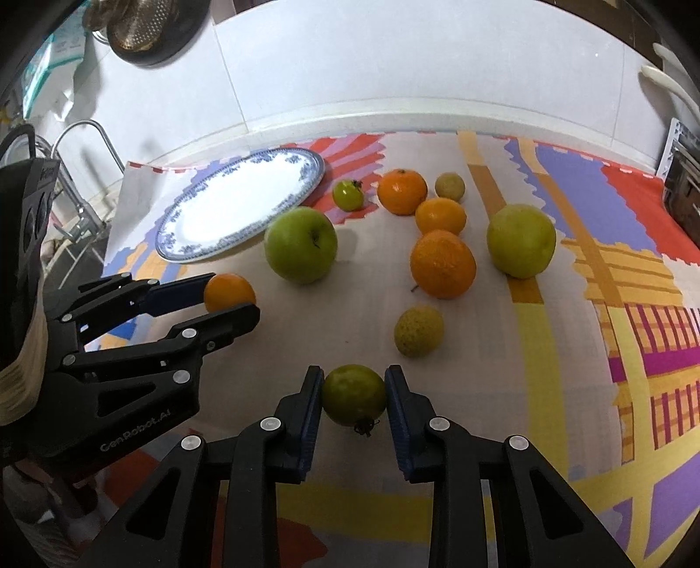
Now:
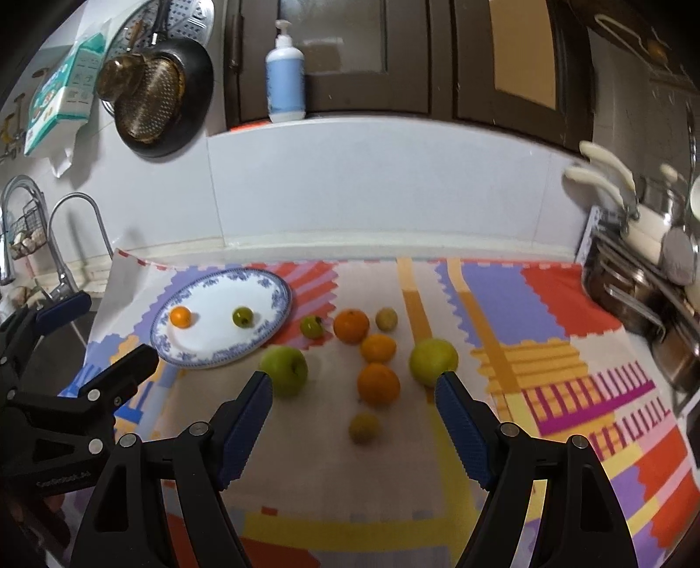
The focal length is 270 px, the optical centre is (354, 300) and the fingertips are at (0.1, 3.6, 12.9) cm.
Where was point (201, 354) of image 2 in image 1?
[206, 243]
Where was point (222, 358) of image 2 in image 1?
[229, 243]
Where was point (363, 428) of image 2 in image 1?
[417, 333]
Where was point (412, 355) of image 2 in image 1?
[488, 231]
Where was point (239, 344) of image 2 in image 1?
[252, 224]
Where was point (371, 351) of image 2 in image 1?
[431, 220]
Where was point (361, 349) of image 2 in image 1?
[417, 219]
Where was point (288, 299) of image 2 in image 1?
[321, 170]
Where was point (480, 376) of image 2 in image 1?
[576, 275]
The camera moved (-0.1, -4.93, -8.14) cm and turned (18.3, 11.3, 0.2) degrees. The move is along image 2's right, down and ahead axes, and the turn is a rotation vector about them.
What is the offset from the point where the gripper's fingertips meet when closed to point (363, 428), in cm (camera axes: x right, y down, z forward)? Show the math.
Same point in image 1: (417, 333)
Lens distortion: small
With the camera's turn undone = (417, 333) rotated by (-18.3, -11.3, -0.2) degrees = (366, 425)
Shift in x = 366 - 363 = 3 px, too small to triangulate
Depth by eye: about 20.3 cm
Right of the camera: about 0.8 cm
Down from the camera: about 10.4 cm
From the fingertips = (right, down, depth) - fingertips = (0.8, 10.4, 20.3) - (0.1, 3.6, 12.9) = (0.7, 6.8, 7.4) cm
Would the fingertips close on that exact spot? no
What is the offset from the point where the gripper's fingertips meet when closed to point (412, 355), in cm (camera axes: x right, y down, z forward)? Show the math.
Same point in image 1: (488, 231)
Lens distortion: too large to triangulate
Depth by eye: about 25.7 cm
Right of the camera: about 5.7 cm
Down from the camera: about 5.3 cm
From the fingertips = (right, down, depth) - fingertips = (5.7, 5.3, 25.7) - (0.1, 3.6, 12.9) = (5.6, 1.7, 12.8) cm
Would the fingertips close on that exact spot? no
